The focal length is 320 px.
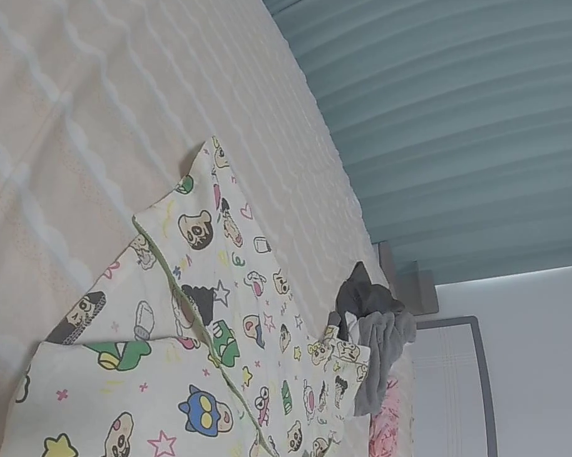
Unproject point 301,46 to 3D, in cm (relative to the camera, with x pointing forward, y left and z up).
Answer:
(140.8, -10.0, 78.6)

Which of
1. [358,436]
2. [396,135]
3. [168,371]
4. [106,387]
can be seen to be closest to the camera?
[106,387]

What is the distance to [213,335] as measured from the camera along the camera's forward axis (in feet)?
1.004

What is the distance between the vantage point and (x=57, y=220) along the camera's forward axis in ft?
0.632

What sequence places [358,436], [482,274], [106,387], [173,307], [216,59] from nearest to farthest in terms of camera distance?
[106,387] → [173,307] → [216,59] → [358,436] → [482,274]

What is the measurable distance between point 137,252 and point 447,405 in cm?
157.8

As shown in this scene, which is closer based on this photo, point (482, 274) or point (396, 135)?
point (396, 135)

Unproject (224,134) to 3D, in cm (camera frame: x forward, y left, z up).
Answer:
(47.9, 8.4, 13.9)

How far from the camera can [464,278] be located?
2035mm

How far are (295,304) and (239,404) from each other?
0.229 m

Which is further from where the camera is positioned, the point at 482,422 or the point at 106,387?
the point at 482,422

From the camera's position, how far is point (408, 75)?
1416 mm

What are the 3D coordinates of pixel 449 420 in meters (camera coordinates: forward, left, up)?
(1.256, -0.775, -0.776)

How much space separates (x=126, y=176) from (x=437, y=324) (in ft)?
6.209

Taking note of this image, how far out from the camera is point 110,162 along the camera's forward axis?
257 millimetres

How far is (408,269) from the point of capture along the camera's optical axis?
6.849 ft

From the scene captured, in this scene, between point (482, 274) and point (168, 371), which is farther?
point (482, 274)

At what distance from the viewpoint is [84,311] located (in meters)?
0.186

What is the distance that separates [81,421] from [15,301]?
0.086 m

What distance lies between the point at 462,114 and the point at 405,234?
719 millimetres

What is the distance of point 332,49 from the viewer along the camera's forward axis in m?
1.403

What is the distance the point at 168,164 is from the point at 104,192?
10.0 centimetres

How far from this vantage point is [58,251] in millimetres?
186
